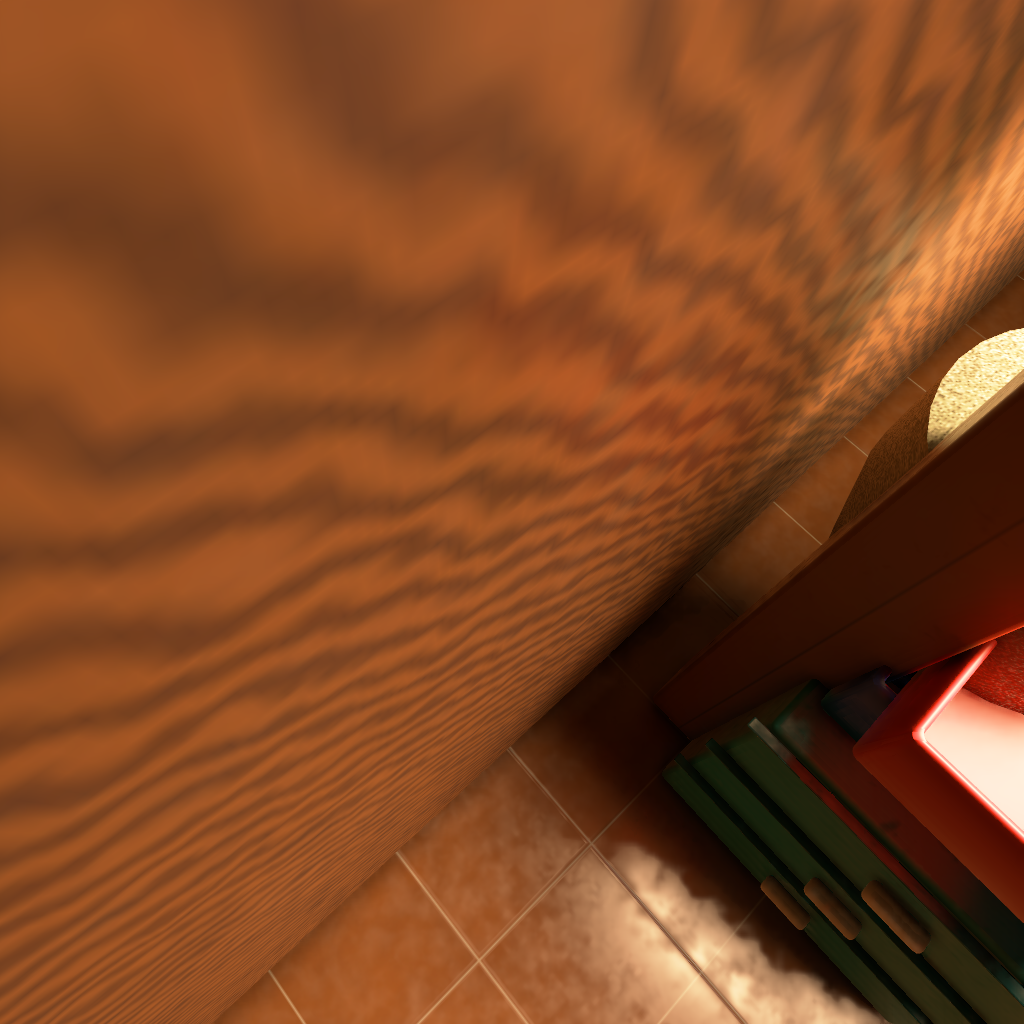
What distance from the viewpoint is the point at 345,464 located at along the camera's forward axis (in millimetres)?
199

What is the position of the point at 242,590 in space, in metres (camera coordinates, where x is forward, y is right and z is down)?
(0.210, -0.077, 0.022)

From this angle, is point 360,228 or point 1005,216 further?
point 1005,216

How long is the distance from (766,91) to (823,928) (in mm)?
1510

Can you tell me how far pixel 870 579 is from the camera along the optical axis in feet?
2.673

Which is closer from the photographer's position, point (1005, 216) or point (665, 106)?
point (665, 106)

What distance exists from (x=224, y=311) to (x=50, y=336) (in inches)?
1.13

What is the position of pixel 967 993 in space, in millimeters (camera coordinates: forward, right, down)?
(1031, 639, 675)

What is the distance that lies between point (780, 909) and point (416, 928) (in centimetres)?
68.1

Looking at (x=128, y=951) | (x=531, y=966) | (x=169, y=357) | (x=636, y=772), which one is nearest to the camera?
(x=169, y=357)

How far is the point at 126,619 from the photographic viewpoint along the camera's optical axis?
0.587 ft

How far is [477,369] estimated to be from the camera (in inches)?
8.37

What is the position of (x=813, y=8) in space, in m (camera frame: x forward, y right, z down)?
(0.198, 0.081, -0.136)

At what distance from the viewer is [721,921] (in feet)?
4.734

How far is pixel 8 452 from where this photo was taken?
4.69 inches

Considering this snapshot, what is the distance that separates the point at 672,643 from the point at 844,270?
4.286 feet

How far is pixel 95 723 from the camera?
0.206 m

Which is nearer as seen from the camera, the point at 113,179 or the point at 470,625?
the point at 113,179

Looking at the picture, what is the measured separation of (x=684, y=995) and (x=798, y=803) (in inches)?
22.75

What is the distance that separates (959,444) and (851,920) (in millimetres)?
908

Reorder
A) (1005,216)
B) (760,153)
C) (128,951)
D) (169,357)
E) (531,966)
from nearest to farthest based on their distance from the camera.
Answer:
(169,357), (760,153), (128,951), (1005,216), (531,966)

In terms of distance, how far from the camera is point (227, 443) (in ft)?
0.515

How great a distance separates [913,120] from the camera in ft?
1.100
